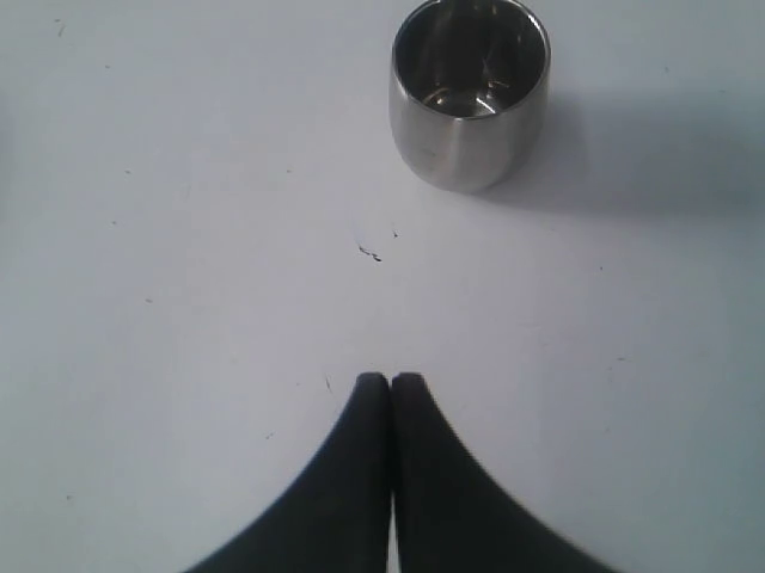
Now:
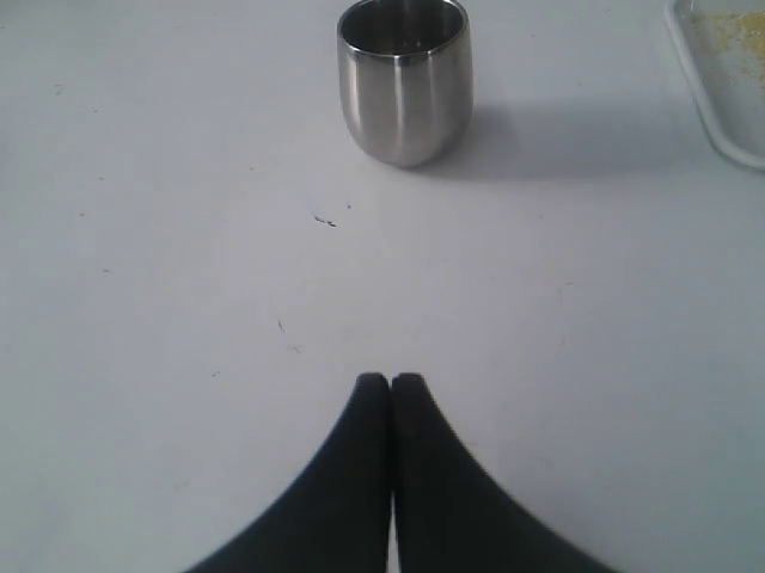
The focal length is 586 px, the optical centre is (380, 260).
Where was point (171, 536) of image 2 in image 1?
out of view
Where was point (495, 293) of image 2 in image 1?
[541, 370]
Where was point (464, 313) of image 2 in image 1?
[507, 393]
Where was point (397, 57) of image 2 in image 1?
[457, 120]
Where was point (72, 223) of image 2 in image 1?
[107, 231]
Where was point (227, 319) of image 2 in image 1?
[272, 374]
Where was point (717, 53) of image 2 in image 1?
out of view
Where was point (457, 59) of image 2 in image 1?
[533, 109]
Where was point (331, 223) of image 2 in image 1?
[376, 257]
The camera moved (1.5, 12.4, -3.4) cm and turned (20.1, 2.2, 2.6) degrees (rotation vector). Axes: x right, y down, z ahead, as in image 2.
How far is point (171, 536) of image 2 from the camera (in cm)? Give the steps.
Match in image 1: out of view, so can't triangulate
Estimated depth ~ 21.4 cm
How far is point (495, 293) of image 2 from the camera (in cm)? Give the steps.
Match in image 1: (541, 370)
Lens distortion: small
Without the rotation = (541, 370) rotated by (-20.1, -2.2, -2.6) degrees = (548, 597)
Disparity in y = 597 - 293 = 304 px
Pixels from centre = 597 - 260 = 337 px
Depth = (focal length * move down - pixels from centre * move ahead) / disparity = (586 * 12.4 - 337 * (-3.4)) / 304 = (7266.4 - (-1145.8)) / 304 = 8412.2 / 304 = 27.7 cm
